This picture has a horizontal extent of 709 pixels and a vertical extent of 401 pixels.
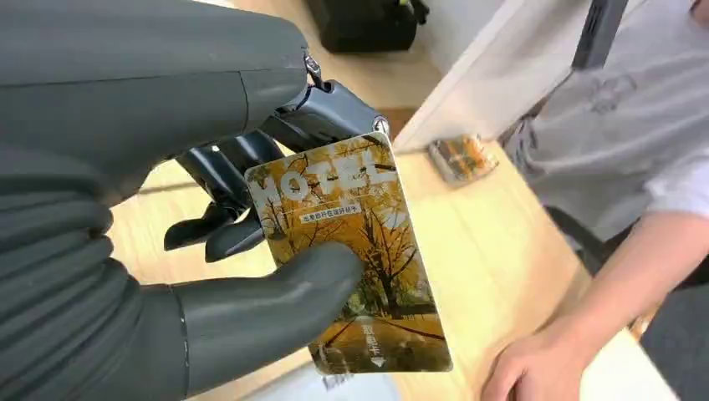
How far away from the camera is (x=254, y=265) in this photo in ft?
0.924

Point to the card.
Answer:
(381, 242)

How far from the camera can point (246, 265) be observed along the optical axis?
10.94 inches
